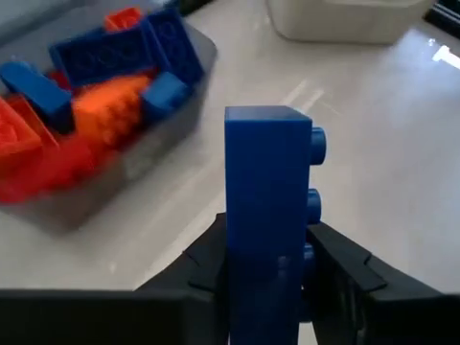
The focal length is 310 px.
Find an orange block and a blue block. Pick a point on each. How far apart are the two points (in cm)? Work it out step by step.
Orange block: at (107, 106), depth ≈ 21.3 cm
Blue block: at (25, 81), depth ≈ 22.5 cm
Difference across the image ≈ 6.9 cm
Depth difference = 22.5 - 21.3 = 1.2 cm
Distance = √(difference across the image² + depth difference²) = √(6.9² + 1.2²) = 7.0 cm
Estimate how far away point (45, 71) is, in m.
0.269
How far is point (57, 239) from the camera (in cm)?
24.2
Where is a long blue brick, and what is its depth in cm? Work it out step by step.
Location: (93, 57)
Opposite edges: (57, 66), (147, 45)
Span in pixels = √((147 - 57)² + (66 - 45)²) = 92 px
Physical span ≈ 6.7 cm
Depth = focal length × physical span / span in pixels = 310 × 6.7 / 92 = 22.6 cm
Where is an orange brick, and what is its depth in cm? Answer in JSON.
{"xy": [16, 100], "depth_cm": 22.0}
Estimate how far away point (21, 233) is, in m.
0.240
